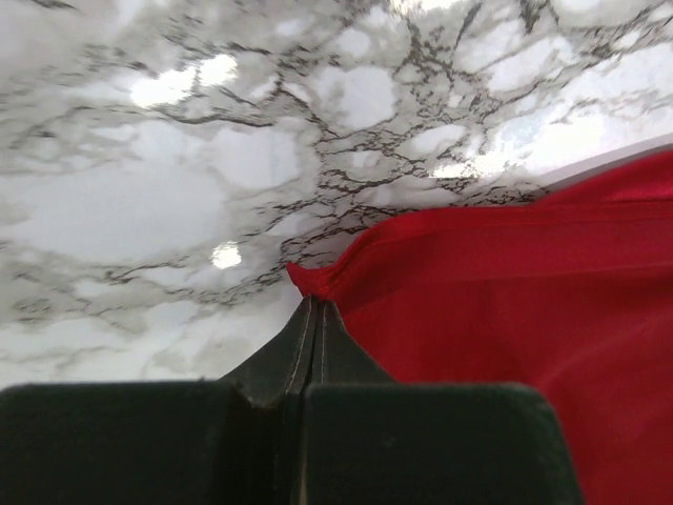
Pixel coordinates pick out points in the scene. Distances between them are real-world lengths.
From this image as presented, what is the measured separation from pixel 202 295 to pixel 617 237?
17.8 centimetres

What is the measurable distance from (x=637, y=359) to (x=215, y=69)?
0.23 m

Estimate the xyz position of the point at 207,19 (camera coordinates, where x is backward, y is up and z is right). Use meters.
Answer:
(-0.131, 0.077, -0.042)

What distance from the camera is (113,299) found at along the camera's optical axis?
16.8 cm

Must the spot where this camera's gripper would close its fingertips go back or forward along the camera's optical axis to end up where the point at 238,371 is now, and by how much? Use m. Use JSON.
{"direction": "back", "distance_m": 0.067}

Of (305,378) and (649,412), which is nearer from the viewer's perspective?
(305,378)

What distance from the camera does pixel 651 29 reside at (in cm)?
15.0

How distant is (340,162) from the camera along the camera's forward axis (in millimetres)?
156

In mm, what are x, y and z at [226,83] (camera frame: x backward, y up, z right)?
(-140, 59, -39)

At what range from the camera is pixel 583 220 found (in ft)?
0.56

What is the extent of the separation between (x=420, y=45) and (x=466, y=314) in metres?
0.11

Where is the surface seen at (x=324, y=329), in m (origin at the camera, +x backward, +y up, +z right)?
(-0.108, -0.019, -0.004)

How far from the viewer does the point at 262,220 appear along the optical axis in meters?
0.16

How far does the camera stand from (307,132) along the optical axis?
0.15m

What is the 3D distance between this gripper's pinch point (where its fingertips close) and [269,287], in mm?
35

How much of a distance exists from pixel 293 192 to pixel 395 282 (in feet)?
0.18

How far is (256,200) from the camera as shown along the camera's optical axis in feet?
0.52

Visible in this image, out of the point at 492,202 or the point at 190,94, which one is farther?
the point at 492,202

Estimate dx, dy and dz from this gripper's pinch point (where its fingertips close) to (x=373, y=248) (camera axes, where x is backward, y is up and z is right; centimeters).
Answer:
(-1.4, 2.2, 2.0)

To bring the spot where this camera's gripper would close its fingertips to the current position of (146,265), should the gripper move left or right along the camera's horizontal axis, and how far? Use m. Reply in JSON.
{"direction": "left", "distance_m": 0.070}

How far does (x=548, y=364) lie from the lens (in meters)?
0.20

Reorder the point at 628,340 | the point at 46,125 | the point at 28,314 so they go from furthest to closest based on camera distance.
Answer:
the point at 628,340 > the point at 28,314 > the point at 46,125

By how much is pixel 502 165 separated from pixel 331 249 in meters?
0.08

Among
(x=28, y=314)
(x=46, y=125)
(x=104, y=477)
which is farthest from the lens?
(x=28, y=314)

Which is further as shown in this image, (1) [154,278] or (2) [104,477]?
(1) [154,278]

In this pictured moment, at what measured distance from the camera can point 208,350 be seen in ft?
0.60

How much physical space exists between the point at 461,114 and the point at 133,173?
0.403 ft
